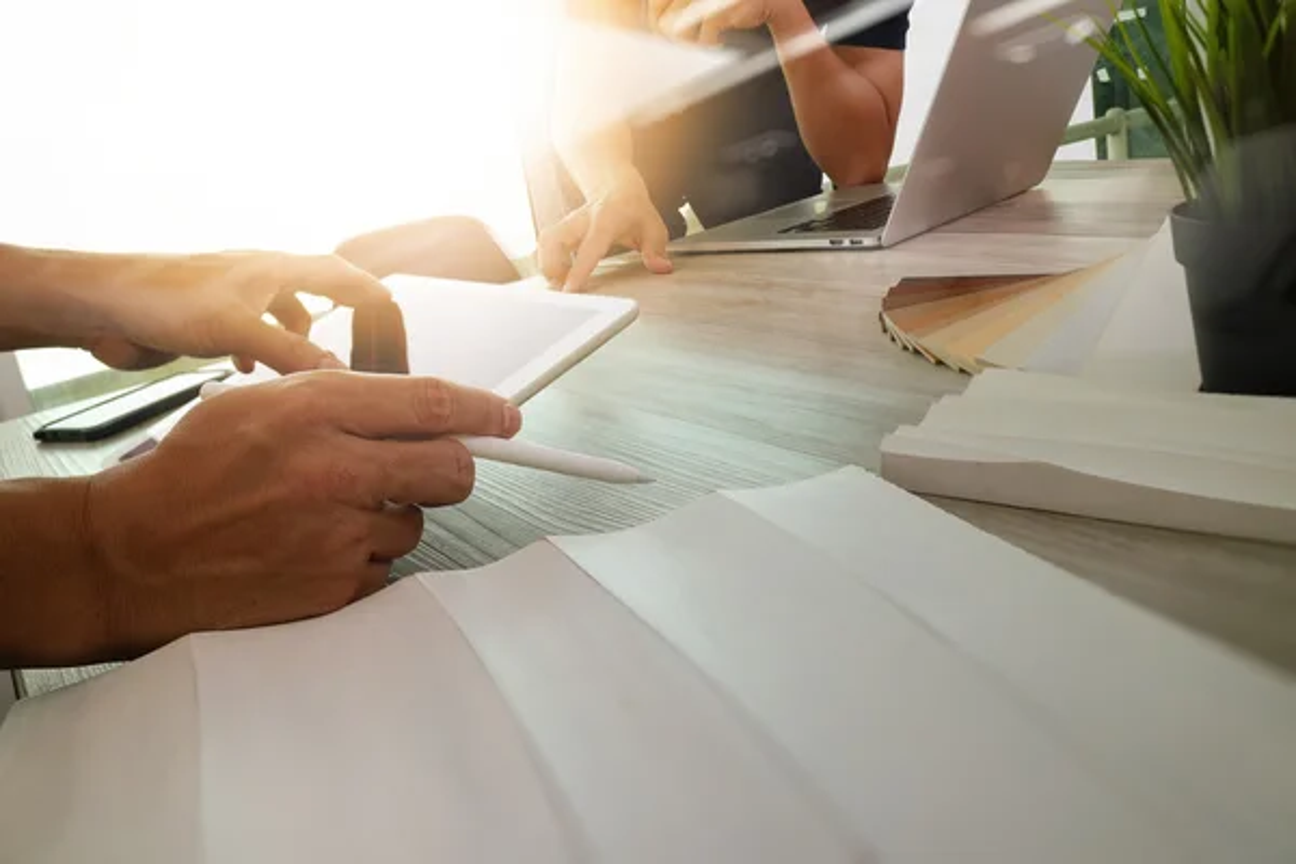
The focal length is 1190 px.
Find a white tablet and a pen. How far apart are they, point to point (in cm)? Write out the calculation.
White tablet: pixel (469, 338), depth ≈ 56.0 cm
Pen: pixel (523, 452), depth ≈ 40.1 cm
Gap across the image ≈ 6.6 cm
Depth gap = 56.0 − 40.1 = 15.9 cm
Straight-line distance = √(gap across the image² + depth gap²) = √(6.6² + 15.9²) = 17.2 cm
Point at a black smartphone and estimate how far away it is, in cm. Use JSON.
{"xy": [128, 409], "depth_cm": 62.7}
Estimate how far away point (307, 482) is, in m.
0.381
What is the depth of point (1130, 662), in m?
0.289
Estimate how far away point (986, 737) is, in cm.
27.3
